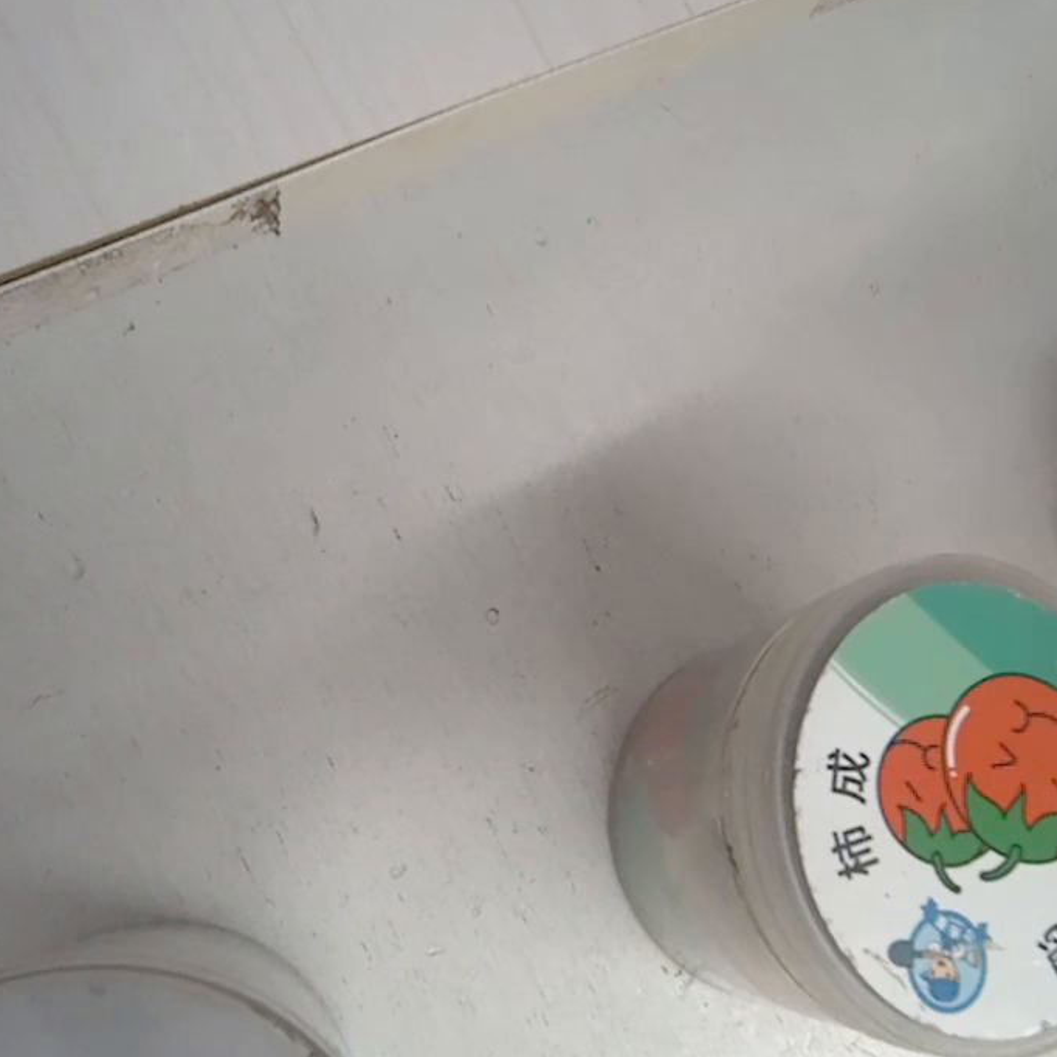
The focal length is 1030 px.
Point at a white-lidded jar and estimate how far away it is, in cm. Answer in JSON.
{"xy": [887, 783], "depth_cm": 17.9}
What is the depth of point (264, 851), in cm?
23.2
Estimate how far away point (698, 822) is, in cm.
20.2
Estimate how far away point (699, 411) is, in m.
0.28
